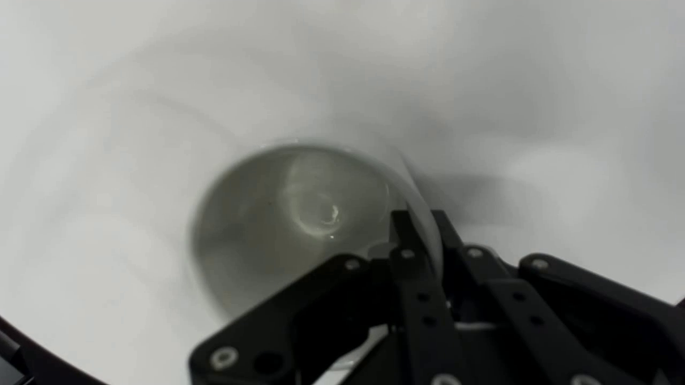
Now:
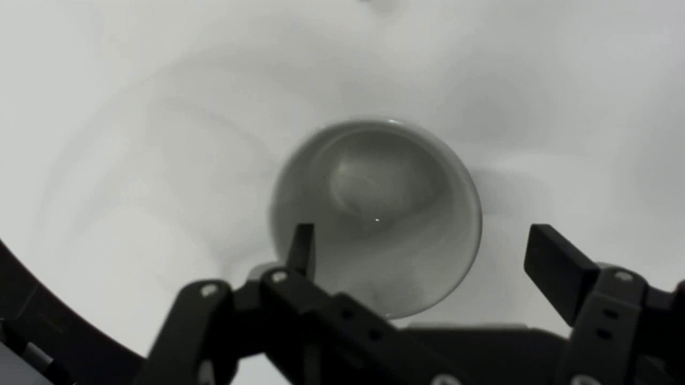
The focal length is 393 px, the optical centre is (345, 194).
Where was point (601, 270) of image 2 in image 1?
on the gripper
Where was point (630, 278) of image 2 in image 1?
on the gripper
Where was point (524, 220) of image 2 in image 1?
[521, 231]
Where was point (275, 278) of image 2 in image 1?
on the gripper
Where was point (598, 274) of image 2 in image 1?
on the gripper
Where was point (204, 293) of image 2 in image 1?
on the gripper
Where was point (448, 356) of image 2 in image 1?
on the gripper
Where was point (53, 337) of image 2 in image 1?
hidden
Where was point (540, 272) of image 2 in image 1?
on the gripper
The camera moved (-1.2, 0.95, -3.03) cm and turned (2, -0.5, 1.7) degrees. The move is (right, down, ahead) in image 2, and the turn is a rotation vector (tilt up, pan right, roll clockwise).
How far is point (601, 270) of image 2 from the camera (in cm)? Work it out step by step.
In image 1: it moves with the camera, so can't triangulate
Estimated depth ≈ 12.0 cm
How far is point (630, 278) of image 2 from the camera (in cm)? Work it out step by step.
In image 1: it moves with the camera, so can't triangulate
Estimated depth ≈ 11.4 cm
